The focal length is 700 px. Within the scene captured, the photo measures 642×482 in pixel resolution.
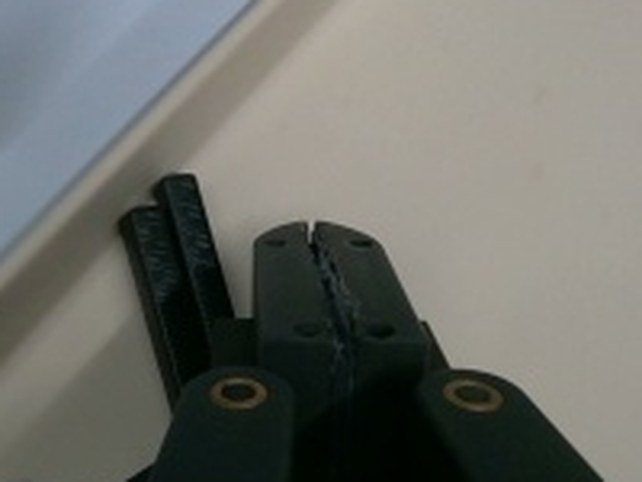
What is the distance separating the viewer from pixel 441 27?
143mm

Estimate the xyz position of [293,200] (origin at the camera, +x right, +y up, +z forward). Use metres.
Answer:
(-0.005, 0.007, 0.123)

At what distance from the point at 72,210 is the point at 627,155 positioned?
0.106 meters

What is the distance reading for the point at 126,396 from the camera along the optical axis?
4.19 inches

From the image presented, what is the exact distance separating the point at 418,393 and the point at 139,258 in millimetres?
57

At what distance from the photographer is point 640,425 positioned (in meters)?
0.125

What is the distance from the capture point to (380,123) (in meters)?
0.132

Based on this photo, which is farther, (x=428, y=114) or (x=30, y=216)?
(x=428, y=114)

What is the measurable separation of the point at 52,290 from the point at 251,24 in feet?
0.189

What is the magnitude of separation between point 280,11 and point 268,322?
0.071 meters

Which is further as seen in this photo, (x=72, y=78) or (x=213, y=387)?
(x=72, y=78)

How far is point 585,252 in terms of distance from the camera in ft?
0.437

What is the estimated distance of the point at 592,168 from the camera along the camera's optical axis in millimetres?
140

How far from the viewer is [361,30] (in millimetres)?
138

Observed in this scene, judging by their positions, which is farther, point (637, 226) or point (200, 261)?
point (637, 226)

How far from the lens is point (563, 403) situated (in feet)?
0.403

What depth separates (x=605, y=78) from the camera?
14.8 cm

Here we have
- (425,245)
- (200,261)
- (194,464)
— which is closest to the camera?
(194,464)

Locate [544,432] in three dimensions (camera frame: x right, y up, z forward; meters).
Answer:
(0.020, -0.017, 0.066)

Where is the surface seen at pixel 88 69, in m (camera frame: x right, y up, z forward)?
(-0.044, 0.032, 0.126)

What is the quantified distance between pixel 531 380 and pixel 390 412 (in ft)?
0.181

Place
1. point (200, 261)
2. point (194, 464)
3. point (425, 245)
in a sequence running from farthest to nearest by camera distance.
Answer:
point (425, 245), point (200, 261), point (194, 464)
